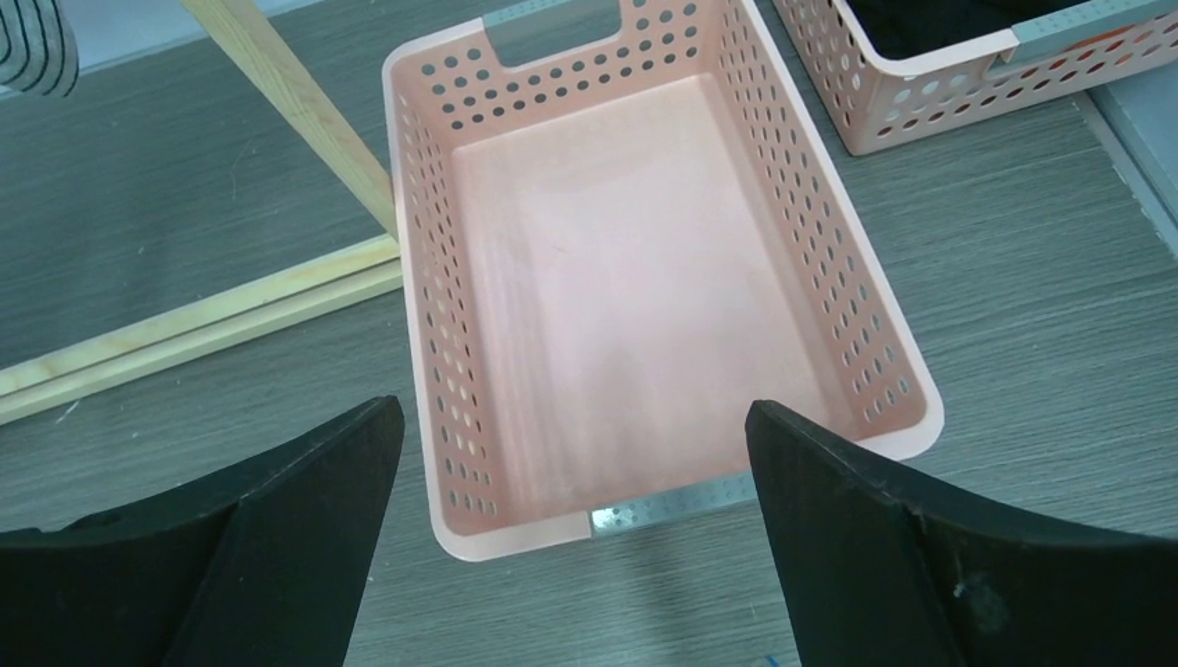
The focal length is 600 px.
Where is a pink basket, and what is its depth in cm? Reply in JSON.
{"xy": [648, 284], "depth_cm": 36.1}
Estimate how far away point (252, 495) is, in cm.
8.5
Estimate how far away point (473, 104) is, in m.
0.392
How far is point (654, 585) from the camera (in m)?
0.303
